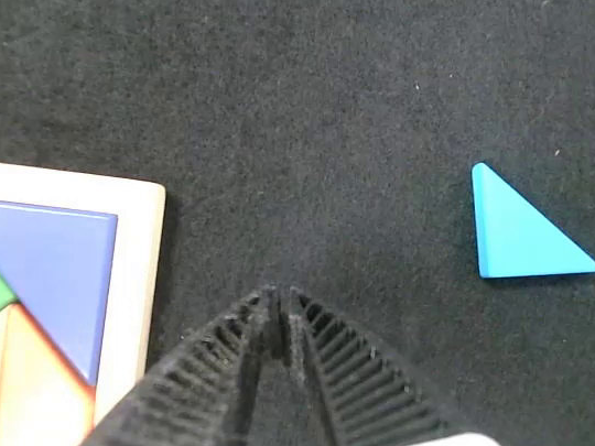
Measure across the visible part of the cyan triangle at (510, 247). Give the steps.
Physical size ≈ 2.6 cm
Edge pixels: (483, 278), (541, 213)
Apparent size = √((541 - 483)² + (278 - 213)²) = 87 px
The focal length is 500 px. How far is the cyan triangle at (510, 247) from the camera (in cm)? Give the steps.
Distance from the camera = focal length · physical size / apparent size = 500 · 2.6 / 87 = 14.9 cm
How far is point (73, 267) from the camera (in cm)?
13.9
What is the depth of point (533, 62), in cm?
15.9
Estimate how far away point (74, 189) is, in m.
0.14
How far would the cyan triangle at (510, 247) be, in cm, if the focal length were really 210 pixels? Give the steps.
Distance from the camera = focal length · physical size / apparent size = 210 · 2.6 / 87 = 6.3 cm
